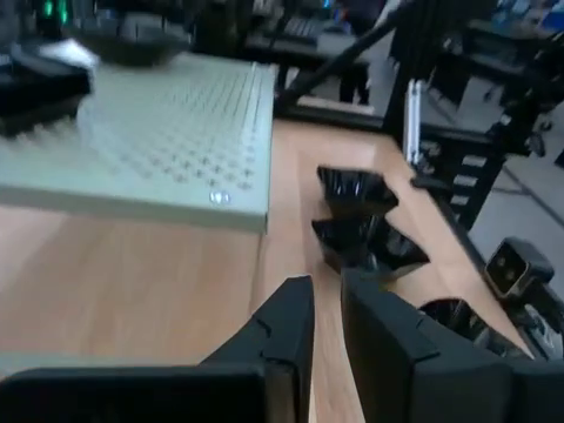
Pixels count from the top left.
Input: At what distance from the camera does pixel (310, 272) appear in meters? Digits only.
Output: 0.357
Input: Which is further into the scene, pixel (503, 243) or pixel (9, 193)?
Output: pixel (503, 243)
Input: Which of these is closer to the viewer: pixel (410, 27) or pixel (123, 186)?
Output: pixel (123, 186)
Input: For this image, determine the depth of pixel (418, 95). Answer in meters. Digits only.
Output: 0.688
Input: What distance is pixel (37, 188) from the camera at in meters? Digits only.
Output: 0.167
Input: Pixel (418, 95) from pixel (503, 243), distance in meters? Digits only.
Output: 0.409
